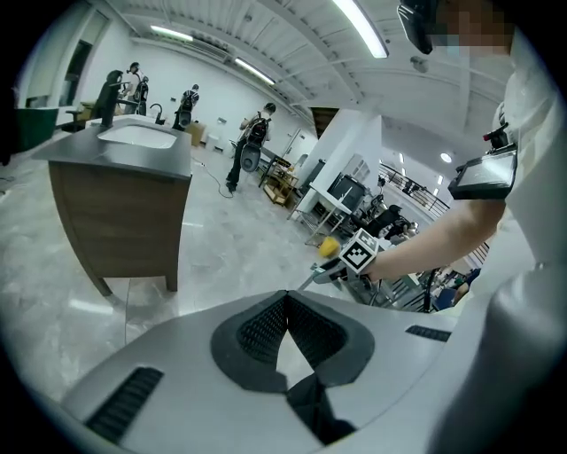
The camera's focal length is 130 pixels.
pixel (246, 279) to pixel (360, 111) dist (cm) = 350
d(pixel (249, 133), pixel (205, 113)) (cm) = 276
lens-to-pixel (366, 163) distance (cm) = 348
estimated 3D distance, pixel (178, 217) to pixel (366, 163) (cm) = 463
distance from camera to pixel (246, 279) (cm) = 101
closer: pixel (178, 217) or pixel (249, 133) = pixel (178, 217)
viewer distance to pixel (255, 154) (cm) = 188
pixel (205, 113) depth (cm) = 281
